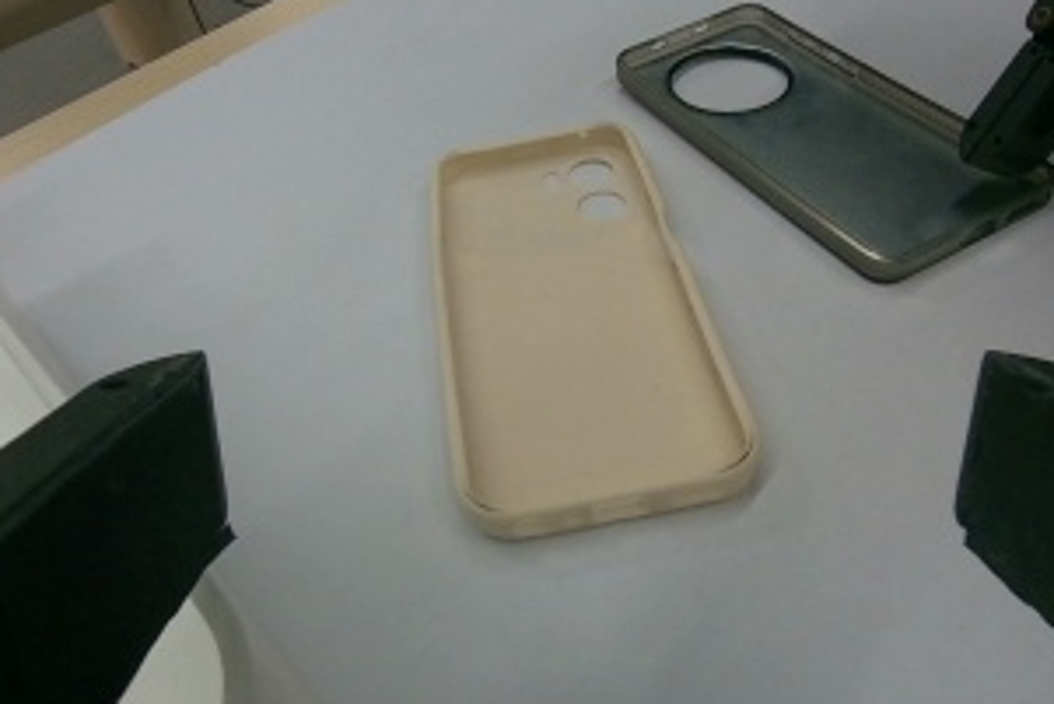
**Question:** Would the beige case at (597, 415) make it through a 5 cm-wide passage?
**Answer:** Nope.

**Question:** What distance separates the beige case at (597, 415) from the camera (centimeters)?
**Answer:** About 22.2 cm.

